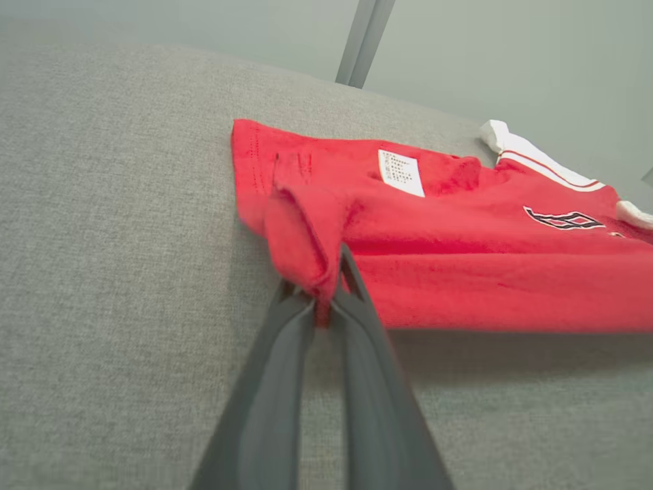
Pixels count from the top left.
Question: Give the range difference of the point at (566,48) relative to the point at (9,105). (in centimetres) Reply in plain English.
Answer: The depth gap between the point at (9,105) and the farther point at (566,48) is 55 centimeters.

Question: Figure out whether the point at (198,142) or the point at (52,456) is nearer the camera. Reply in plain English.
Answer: Depth-wise, of the point at (52,456) and the point at (198,142), the nearer is the point at (52,456).

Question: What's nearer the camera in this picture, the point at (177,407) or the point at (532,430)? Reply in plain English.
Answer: Of the point at (177,407) and the point at (532,430), nearest the camera position is the point at (177,407).

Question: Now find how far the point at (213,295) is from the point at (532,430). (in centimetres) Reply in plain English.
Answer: The point at (532,430) and the point at (213,295) are 18 centimeters apart.

